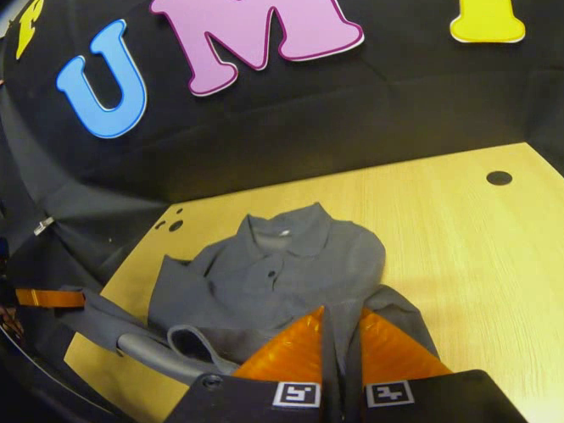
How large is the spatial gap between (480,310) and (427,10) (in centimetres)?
51.9

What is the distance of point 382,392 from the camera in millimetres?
65

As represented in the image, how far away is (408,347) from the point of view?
9.5 centimetres

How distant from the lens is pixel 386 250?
403mm

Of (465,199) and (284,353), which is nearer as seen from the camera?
(284,353)

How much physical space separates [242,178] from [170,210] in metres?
0.344

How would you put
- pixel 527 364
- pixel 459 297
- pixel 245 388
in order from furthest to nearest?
pixel 459 297 → pixel 527 364 → pixel 245 388

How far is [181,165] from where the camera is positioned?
708mm

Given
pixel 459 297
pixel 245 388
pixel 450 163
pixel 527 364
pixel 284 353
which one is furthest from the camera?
pixel 450 163

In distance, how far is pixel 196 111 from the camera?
54.7cm

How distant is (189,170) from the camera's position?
28.44 inches

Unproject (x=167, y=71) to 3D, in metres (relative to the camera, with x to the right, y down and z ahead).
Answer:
(-0.258, -0.320, 0.468)

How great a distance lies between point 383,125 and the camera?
1.650 ft

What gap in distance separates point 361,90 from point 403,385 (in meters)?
0.508

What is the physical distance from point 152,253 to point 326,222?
1.746 feet

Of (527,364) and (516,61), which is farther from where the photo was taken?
(516,61)

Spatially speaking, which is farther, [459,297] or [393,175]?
[393,175]

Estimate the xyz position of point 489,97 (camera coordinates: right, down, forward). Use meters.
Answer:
(0.405, -0.258, 0.381)

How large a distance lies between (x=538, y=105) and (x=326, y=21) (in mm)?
493

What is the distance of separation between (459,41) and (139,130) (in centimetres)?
75.2

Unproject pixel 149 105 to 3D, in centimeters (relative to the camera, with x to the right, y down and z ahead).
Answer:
(-32.7, -27.0, 54.8)

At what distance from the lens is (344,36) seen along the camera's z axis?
357 mm

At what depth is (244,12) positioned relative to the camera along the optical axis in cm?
34.6
